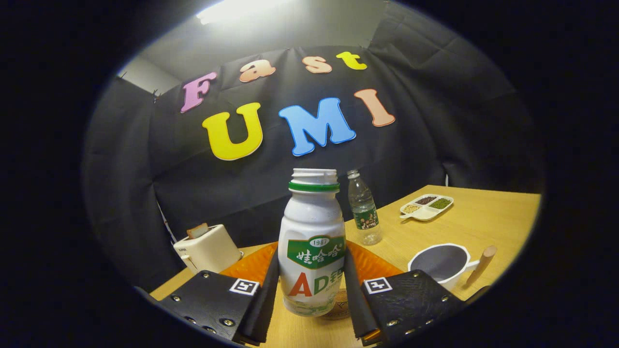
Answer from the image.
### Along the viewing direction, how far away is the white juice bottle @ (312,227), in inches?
Estimated at 4.0 in.

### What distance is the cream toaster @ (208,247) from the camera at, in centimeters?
Depth: 30.7 cm.

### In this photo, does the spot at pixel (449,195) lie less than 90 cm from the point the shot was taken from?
yes

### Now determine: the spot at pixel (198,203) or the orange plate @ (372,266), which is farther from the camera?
I think the spot at pixel (198,203).

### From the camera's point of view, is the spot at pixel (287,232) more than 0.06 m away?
yes

